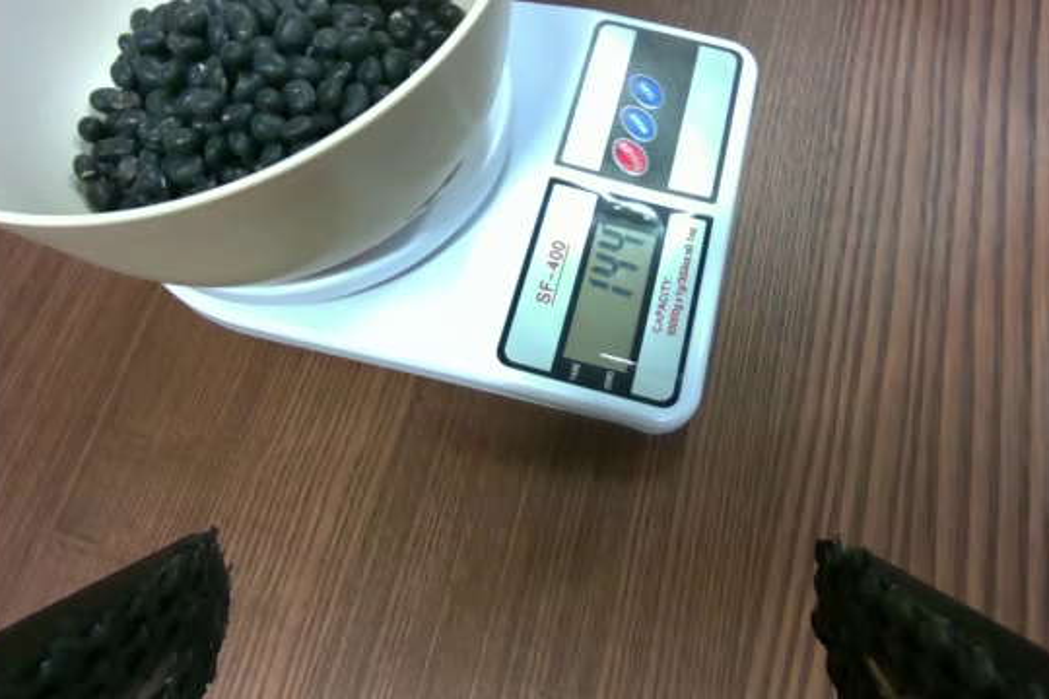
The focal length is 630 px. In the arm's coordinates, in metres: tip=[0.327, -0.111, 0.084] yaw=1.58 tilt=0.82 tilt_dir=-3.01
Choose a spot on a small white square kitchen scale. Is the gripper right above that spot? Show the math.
Small white square kitchen scale: pixel (537, 294)
Spot straight below the gripper: (575, 580)
Error right in the image ≈ -0.010 m
Error up in the image ≈ 0.084 m
Image right, in the arm's axes = (cos(yaw), sin(yaw)) = (cos(1.58), sin(1.58)) = (-0.009, 1.000)
Image up, in the arm's axes = (-sin(yaw), cos(yaw)) = (-1.000, -0.009)
Move = error right × image right + error up × image up = -0.010 × (-0.009, 1.000) + 0.084 × (-1.000, -0.009) = (-0.084, -0.011) m
Target = tip + move = (0.327, -0.111) + (-0.084, -0.011) = (0.243, -0.122) m
Distance to move = √((-0.084)² + (-0.011)²) = 0.085 m
Lined up (within 0.02 m)? 0.085 ≥ 0.02, so no
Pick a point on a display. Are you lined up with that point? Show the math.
Display: pixel (622, 243)
Spot straight below the gripper: (575, 580)
Error right in the image ≈ 0.018 m
Error up in the image ≈ 0.103 m
Image right, in the arm's axes = (cos(yaw), sin(yaw)) = (cos(1.58), sin(1.58)) = (-0.009, 1.000)
Image up, in the arm's axes = (-sin(yaw), cos(yaw)) = (-1.000, -0.009)
Move = error right × image right + error up × image up = 0.018 × (-0.009, 1.000) + 0.103 × (-1.000, -0.009) = (-0.103, 0.017) m
Target = tip + move = (0.327, -0.111) + (-0.103, 0.017) = (0.224, -0.094) m
Distance to move = √((-0.103)² + 0.017²) = 0.104 m
Lined up (within 0.02 m)? 0.104 ≥ 0.02, so no
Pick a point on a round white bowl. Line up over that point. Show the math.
Round white bowl: pixel (14, 59)
Spot straight below the gripper: (575, 580)
Error right in the image ≈ -0.166 m
Error up in the image ≈ 0.148 m
Image right, in the arm's axes = (cos(yaw), sin(yaw)) = (cos(1.58), sin(1.58)) = (-0.009, 1.000)
Image up, in the arm's axes = (-sin(yaw), cos(yaw)) = (-1.000, -0.009)
Move = error right × image right + error up × image up = -0.166 × (-0.009, 1.000) + 0.148 × (-1.000, -0.009) = (-0.147, -0.167) m
Target = tip + move = (0.327, -0.111) + (-0.147, -0.167) = (0.180, -0.278) m
Distance to move = √((-0.147)² + (-0.167)²) = 0.222 m
Lined up before moving (within 0.02 m)? 0.222 ≥ 0.02, so no
